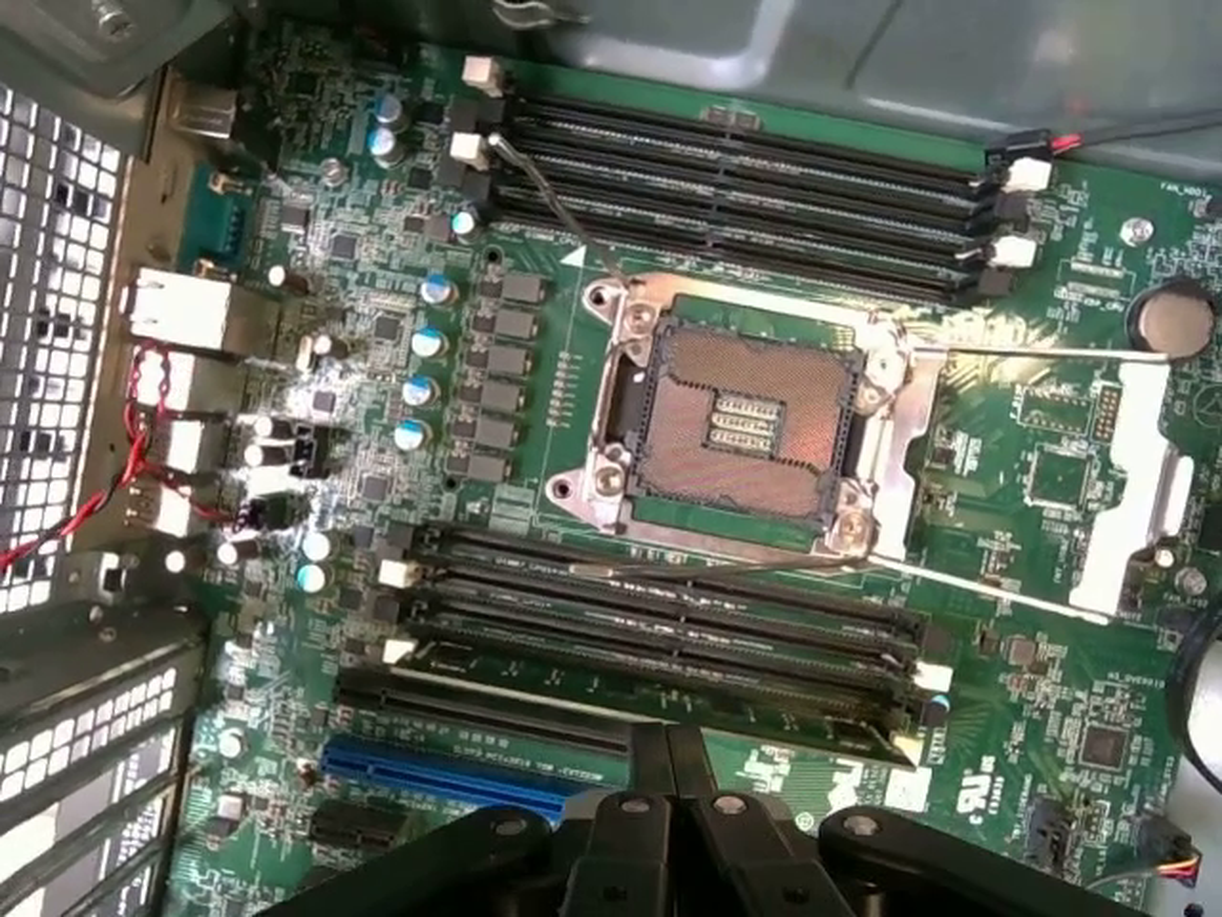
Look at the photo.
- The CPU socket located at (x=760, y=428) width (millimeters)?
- 86 mm
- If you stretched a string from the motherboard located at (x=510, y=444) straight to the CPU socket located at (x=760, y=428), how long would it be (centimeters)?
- 7.1 cm
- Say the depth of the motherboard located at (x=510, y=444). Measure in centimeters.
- 21.1 cm
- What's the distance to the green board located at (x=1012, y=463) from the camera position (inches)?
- 8.5 in
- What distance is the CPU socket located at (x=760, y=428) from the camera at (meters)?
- 0.216 m
